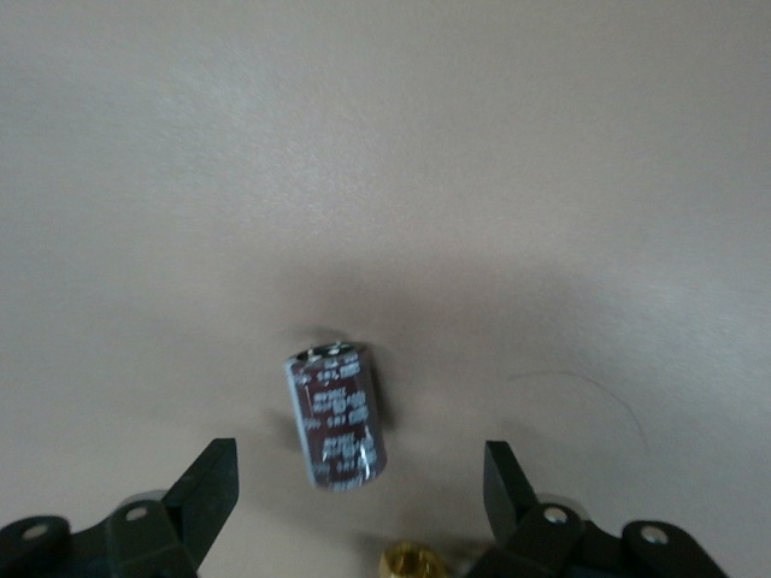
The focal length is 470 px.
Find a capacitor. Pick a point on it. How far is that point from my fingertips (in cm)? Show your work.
Where the fingertips would meet: pixel (360, 470), depth ≈ 16.4 cm
Capacitor: pixel (330, 376), depth ≈ 16.1 cm
Ahead = object depth − fingertip depth = 16.1 − 16.4 = -0.3 cm
Right of the fingertips ≈ -1.0 cm
Down from the fingertips ≈ -3.4 cm
Distance = √(ahead² + right² + down²) = √((-0.3)² + (-1.0)² + (-3.4)²) = 3.6 cm
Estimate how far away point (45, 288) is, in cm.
18.1
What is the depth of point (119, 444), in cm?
18.8
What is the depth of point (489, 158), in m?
0.175
